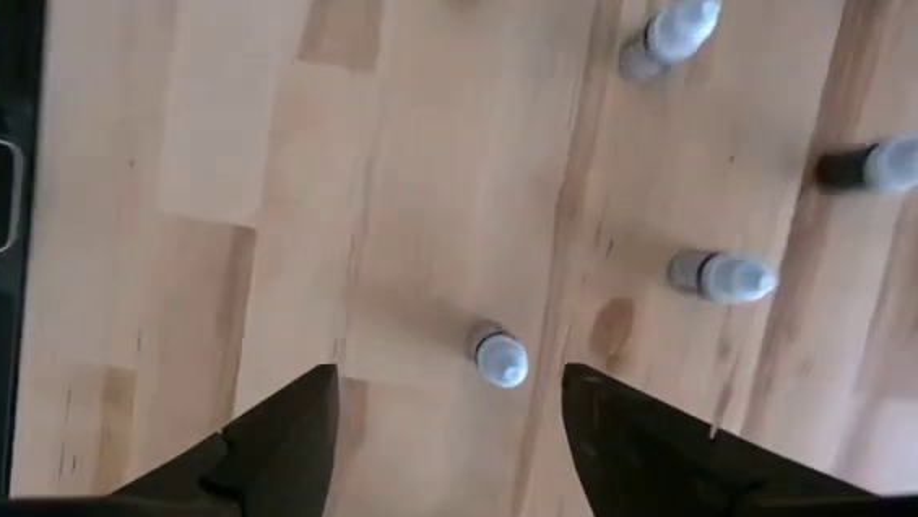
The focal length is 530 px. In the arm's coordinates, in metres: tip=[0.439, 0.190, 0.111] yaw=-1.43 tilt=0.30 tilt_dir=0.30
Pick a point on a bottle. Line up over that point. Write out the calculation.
Bottle: at (728, 278)
Spot straight below the gripper: (445, 320)
Offset right in the image ≈ 0.100 m
Offset up in the image ≈ 0.019 m
Image right, in the arm's axes = (cos(yaw), sin(yaw)) = (cos(-1.43), sin(-1.43)) = (0.140, -0.990)
Image up, in the arm's axes = (-sin(yaw), cos(yaw)) = (0.990, 0.140)
Move = offset right · image right + offset up · image up = 0.100 · (0.140, -0.990) + 0.019 · (0.990, 0.140) = (0.033, -0.096) m
Target = tip + move = (0.439, 0.190) + (0.033, -0.096) = (0.472, 0.094) m
Length of the move = √(0.033² + (-0.096)²) = 0.102 m
Lined up before moving (within 0.02 m)? 0.102 ≥ 0.02, so no
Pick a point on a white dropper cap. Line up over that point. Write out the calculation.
White dropper cap: at (501, 358)
Spot straight below the gripper: (445, 320)
Offset right in the image ≈ 0.019 m
Offset up in the image ≈ -0.010 m
Image right, in the arm's axes = (cos(yaw), sin(yaw)) = (cos(-1.43), sin(-1.43)) = (0.140, -0.990)
Image up, in the arm's axes = (-sin(yaw), cos(yaw)) = (0.990, 0.140)
Move = offset right · image right + offset up · image up = 0.019 · (0.140, -0.990) + (-0.010) · (0.990, 0.140) = (-0.007, -0.020) m
Target = tip + move = (0.439, 0.190) + (-0.007, -0.020) = (0.432, 0.170) m
Length of the move = √((-0.007)² + (-0.020)²) = 0.021 m
Lined up before moving (within 0.02 m)? 0.021 ≥ 0.02, so no
